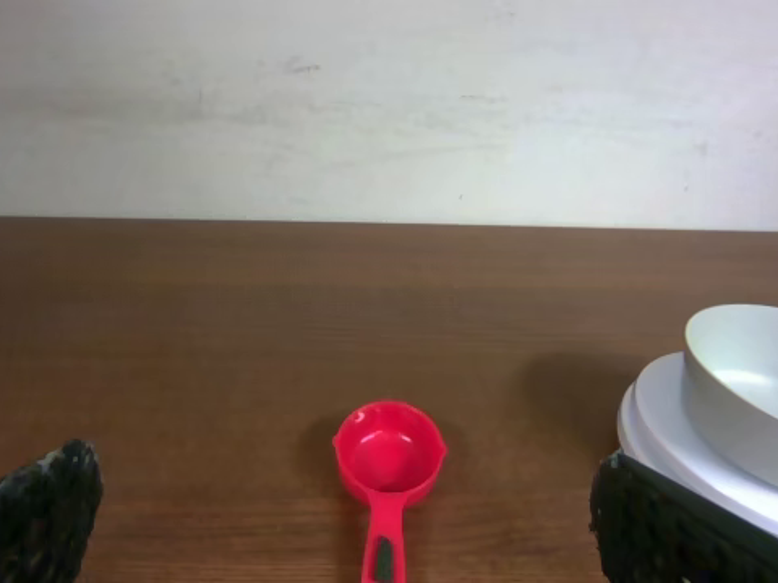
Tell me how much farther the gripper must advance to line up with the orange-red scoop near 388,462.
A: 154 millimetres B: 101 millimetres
A: 154 millimetres
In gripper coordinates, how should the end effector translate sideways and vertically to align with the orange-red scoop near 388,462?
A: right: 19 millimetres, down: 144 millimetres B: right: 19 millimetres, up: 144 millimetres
A: right: 19 millimetres, down: 144 millimetres
